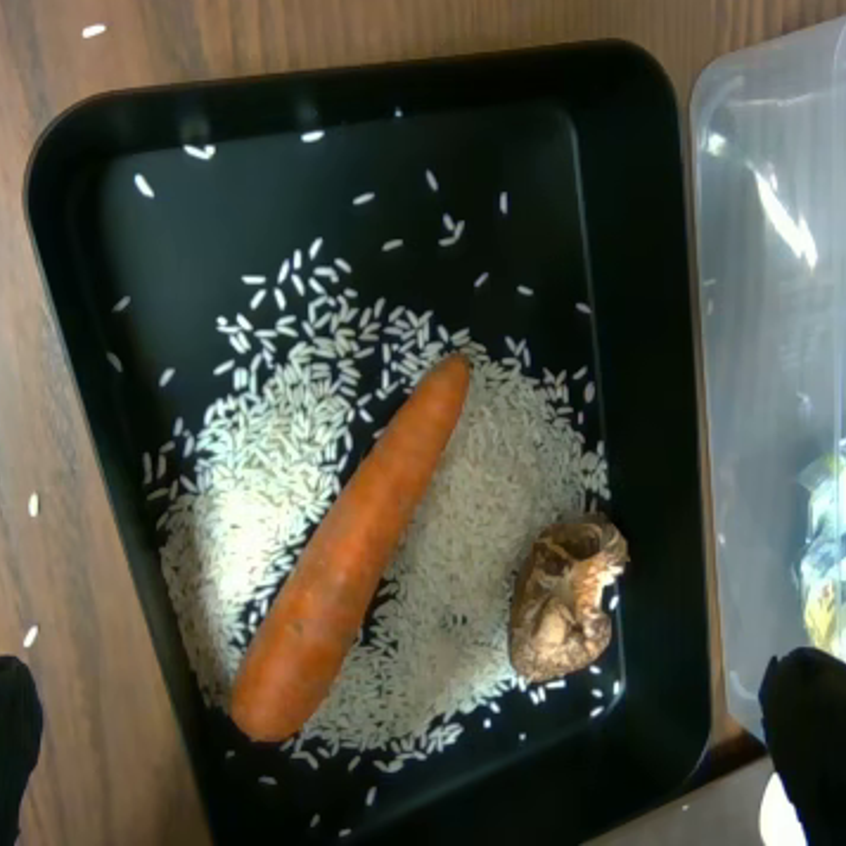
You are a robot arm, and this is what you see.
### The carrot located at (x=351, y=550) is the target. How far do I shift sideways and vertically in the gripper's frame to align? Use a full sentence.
The in-plane displacement from the gripper axis to the carrot located at (x=351, y=550) amounts to 1.5 centimeters left and 6.7 centimeters down.

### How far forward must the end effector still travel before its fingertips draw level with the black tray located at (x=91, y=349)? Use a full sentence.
The gripper's remaining advance to be level with the black tray located at (x=91, y=349) is 12.6 centimeters.

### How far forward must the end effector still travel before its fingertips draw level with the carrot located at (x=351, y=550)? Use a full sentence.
The gripper's remaining advance to be level with the carrot located at (x=351, y=550) is 12.4 centimeters.

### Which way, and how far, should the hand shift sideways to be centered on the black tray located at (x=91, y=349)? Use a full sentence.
Laterally, the black tray located at (x=91, y=349) lies away from the gripper tips by 8.5 centimeters left.

